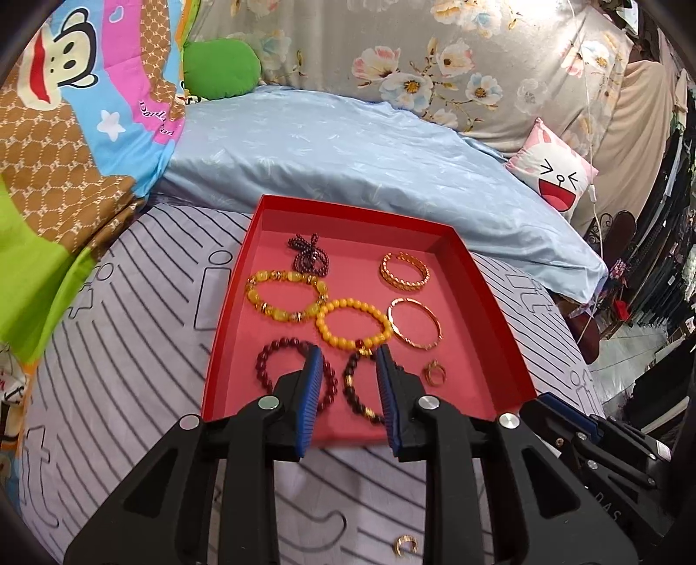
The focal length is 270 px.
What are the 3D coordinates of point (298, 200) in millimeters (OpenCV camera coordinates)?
(-54, -90, 282)

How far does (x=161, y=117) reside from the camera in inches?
13.64

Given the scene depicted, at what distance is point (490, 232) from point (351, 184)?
28.3 cm

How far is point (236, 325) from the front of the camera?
202 millimetres

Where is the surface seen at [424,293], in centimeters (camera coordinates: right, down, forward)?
(8.7, 1.2, 29.4)

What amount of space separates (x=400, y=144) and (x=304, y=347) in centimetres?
60.1

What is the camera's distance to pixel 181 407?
0.151 metres

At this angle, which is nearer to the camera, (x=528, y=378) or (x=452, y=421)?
(x=452, y=421)

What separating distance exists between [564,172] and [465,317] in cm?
104.3

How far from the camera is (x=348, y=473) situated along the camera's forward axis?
0.150 meters

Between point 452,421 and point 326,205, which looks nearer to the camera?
point 452,421

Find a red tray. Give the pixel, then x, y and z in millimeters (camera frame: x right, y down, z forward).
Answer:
[487, 300], at (142, 18, 247)

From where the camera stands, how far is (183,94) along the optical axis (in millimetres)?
480

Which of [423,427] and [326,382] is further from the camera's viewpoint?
[326,382]

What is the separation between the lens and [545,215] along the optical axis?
25.74 inches

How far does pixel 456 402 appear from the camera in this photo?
0.204 metres

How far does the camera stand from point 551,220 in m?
0.644

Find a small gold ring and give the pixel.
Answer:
[405, 545]

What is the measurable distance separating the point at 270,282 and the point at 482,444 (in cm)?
22.8
